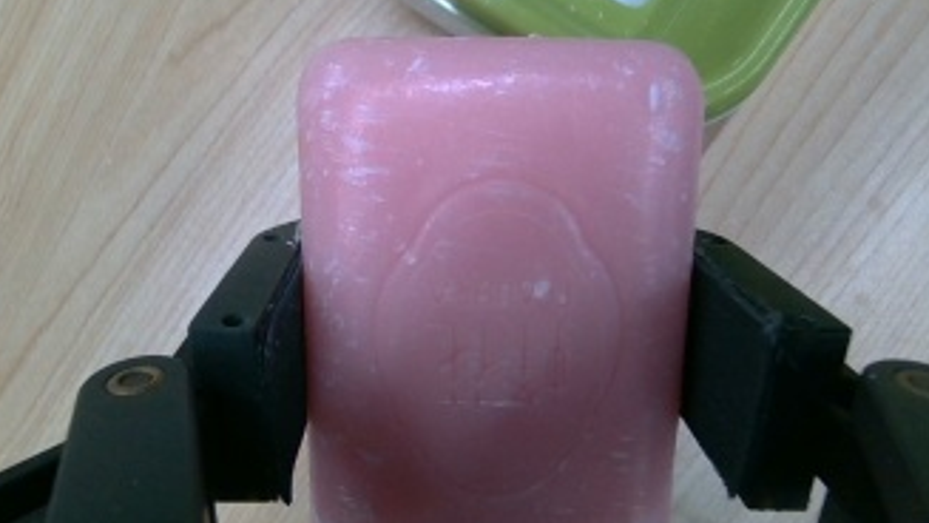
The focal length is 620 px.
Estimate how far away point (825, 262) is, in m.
0.152
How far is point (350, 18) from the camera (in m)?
0.155
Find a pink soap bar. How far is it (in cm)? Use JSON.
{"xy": [501, 152], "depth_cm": 7.3}
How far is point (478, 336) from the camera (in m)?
0.077
